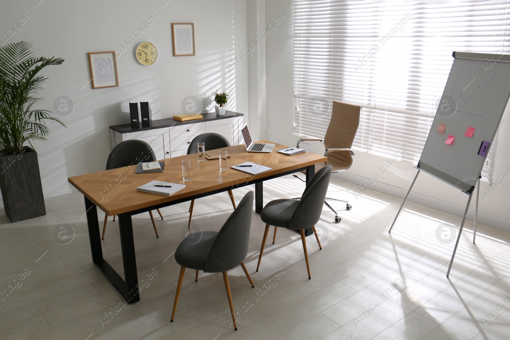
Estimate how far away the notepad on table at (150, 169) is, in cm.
361.9
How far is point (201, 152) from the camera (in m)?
3.852
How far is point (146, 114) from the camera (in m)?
5.352
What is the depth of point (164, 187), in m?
3.111
